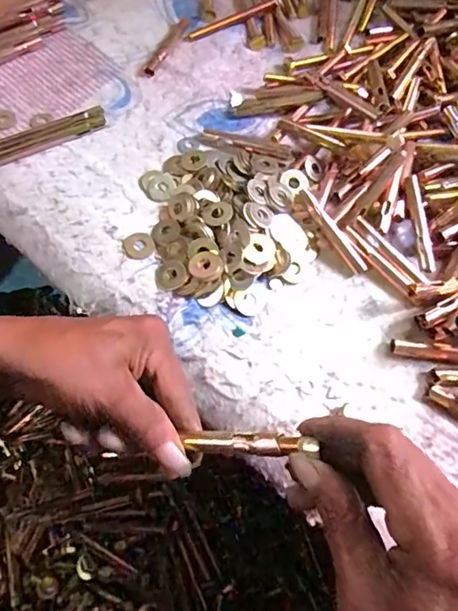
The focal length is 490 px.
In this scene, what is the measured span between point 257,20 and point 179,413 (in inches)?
16.61

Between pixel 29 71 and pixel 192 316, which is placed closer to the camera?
pixel 192 316

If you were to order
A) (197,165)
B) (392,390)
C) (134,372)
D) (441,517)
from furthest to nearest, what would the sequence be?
(197,165) → (392,390) → (134,372) → (441,517)

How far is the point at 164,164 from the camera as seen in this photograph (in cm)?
42.8

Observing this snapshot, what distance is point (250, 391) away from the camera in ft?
1.190

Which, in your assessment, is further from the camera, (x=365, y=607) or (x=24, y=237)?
(x=24, y=237)

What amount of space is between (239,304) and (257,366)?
0.164 feet

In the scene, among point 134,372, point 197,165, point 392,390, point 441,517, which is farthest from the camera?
point 197,165

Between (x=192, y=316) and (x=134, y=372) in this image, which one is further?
(x=192, y=316)

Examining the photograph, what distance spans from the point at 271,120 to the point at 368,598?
1.245 ft

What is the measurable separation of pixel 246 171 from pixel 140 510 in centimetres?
37.6

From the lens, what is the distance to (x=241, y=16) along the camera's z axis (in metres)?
0.485

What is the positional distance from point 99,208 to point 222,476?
0.361 metres

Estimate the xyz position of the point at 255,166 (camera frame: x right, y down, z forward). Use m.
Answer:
(0.023, -0.127, 0.422)

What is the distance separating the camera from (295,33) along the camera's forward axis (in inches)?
19.82

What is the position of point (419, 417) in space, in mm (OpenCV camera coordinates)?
(135, 76, 375)

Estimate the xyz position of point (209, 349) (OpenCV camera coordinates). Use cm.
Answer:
(-1.6, 3.0, 37.3)

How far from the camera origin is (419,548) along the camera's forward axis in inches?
8.06

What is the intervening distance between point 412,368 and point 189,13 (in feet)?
1.383

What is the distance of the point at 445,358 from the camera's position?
1.281ft

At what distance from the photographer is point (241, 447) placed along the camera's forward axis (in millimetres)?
281

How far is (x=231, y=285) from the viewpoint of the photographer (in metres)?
0.381

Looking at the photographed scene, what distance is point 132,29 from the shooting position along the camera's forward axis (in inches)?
18.47
